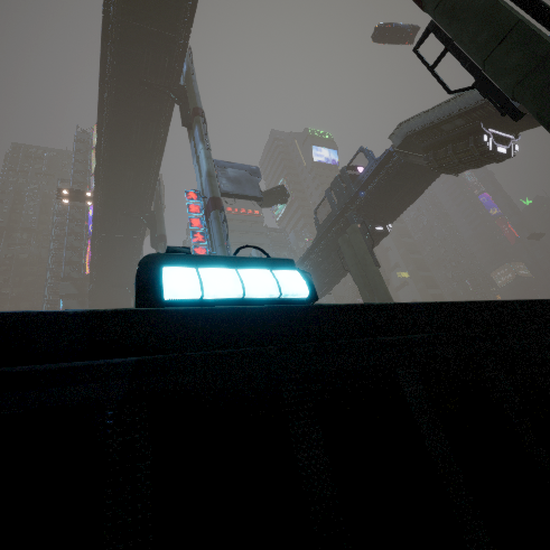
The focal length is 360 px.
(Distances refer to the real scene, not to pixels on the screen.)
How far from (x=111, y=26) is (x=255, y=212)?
5437 centimetres

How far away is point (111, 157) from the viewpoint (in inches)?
1276

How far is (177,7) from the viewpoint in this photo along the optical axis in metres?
23.3

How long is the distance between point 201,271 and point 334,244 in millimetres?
29950

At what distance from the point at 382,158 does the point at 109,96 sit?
21900 millimetres

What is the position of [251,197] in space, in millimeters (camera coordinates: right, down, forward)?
(-1678, -5622, 25239)

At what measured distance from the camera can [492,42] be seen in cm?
632

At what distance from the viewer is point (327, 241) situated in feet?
104

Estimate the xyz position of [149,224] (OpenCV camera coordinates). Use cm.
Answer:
(-1373, -568, 3875)

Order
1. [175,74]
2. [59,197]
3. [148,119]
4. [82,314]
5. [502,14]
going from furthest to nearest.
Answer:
[59,197] > [148,119] > [175,74] > [502,14] > [82,314]

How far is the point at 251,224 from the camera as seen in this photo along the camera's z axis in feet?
249

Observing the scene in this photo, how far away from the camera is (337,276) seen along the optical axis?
34.6 metres

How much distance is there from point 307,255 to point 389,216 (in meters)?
8.19

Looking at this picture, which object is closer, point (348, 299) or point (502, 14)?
point (502, 14)

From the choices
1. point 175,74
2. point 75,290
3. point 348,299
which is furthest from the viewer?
point 348,299

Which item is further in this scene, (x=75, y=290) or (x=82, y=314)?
(x=75, y=290)

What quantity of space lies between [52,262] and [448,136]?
65.1 m

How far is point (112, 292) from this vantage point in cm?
5254

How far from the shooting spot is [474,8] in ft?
21.7

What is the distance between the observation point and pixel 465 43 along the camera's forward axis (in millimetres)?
6782

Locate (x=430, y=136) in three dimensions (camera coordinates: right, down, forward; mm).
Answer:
(9821, -8856, 22241)

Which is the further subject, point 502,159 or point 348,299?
point 348,299

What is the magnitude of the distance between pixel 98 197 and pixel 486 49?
38.4 metres
